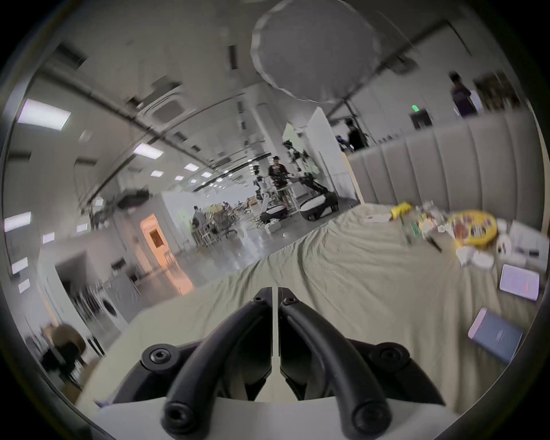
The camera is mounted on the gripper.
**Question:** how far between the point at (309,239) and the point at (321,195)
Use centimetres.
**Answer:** 201.3 centimetres

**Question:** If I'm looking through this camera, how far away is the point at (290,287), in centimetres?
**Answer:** 57.4 centimetres

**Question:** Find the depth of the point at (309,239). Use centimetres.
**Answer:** 88.5 centimetres

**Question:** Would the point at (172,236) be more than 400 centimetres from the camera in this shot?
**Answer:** Yes

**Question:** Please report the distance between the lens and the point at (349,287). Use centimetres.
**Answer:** 42.1 centimetres

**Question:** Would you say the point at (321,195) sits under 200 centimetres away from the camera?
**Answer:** No

